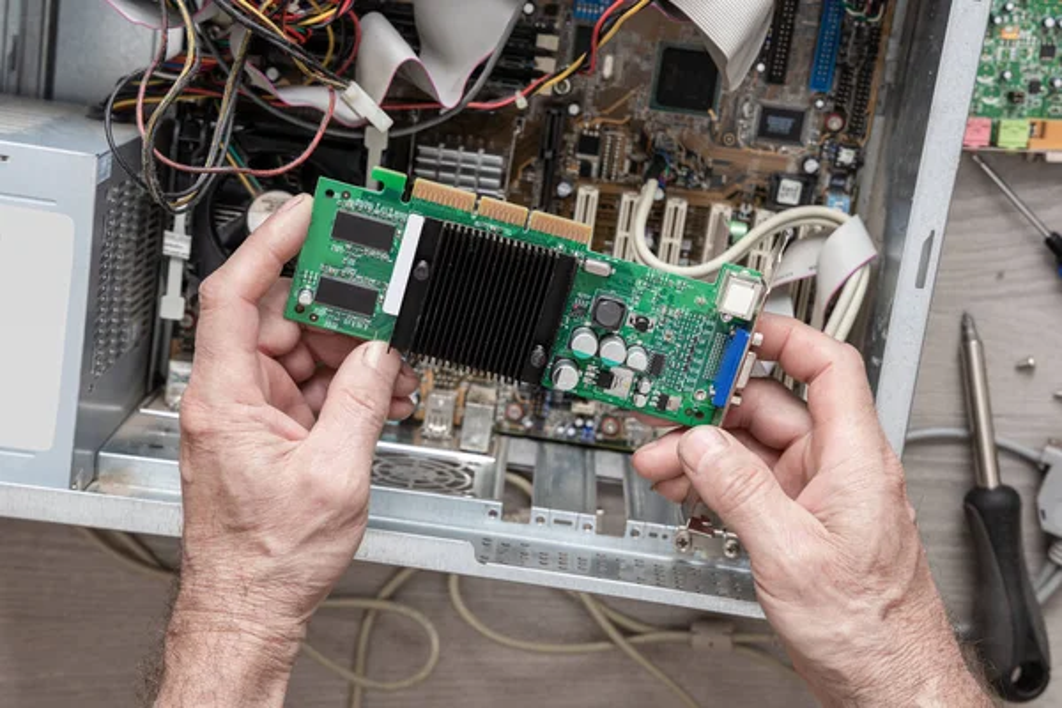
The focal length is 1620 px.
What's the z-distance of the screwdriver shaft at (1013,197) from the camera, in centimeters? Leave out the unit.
81.4

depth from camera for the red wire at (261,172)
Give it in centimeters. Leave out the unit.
67.4

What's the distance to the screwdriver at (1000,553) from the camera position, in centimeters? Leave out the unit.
81.7

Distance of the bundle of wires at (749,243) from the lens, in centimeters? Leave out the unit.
71.0

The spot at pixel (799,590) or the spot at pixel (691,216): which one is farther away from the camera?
spot at pixel (691,216)

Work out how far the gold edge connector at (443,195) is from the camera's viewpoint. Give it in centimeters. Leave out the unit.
64.6

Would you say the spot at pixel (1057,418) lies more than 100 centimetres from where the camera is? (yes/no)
no

